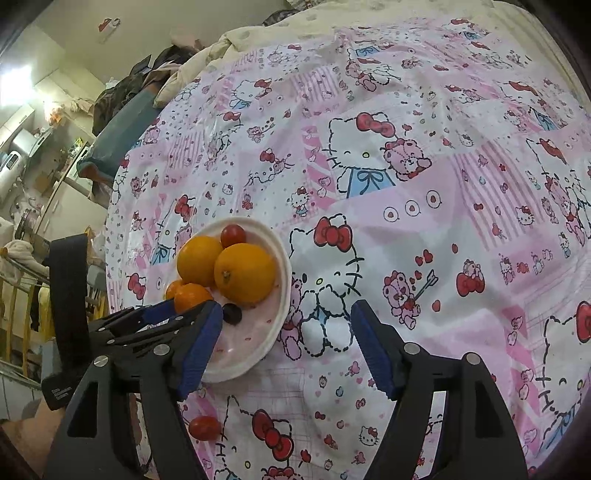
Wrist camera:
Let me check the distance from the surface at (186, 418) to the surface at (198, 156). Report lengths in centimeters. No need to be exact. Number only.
46
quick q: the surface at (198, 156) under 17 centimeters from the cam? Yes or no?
No.
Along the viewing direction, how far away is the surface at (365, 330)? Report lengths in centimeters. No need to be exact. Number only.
9
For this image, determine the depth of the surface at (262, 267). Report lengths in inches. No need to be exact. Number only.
8
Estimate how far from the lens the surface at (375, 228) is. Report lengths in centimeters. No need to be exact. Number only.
20
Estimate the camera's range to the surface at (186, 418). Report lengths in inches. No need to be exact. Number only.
8
